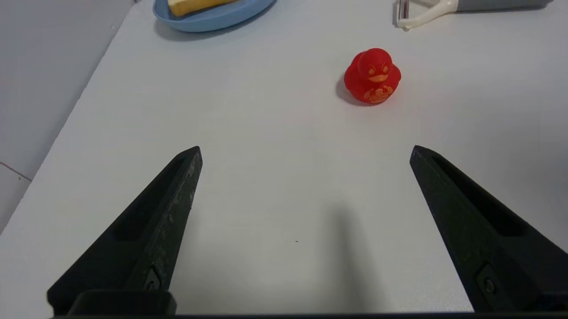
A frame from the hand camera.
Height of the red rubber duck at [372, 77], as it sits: 39mm
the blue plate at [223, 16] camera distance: 357mm
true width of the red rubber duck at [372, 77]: 39mm
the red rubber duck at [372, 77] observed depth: 219mm
